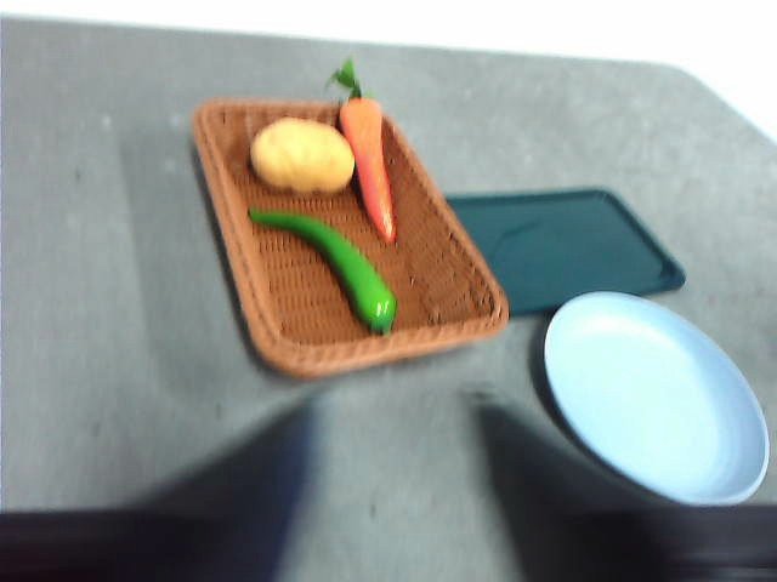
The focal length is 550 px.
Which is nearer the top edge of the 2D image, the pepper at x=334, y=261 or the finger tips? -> The pepper at x=334, y=261
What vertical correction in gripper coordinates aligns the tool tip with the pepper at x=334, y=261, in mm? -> 62 down
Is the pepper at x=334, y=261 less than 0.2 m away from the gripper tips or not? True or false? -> False
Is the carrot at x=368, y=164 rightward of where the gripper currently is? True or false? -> False
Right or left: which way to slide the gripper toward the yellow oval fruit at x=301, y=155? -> left
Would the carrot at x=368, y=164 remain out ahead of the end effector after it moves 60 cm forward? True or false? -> False
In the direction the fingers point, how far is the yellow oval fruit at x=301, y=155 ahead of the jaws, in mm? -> 384
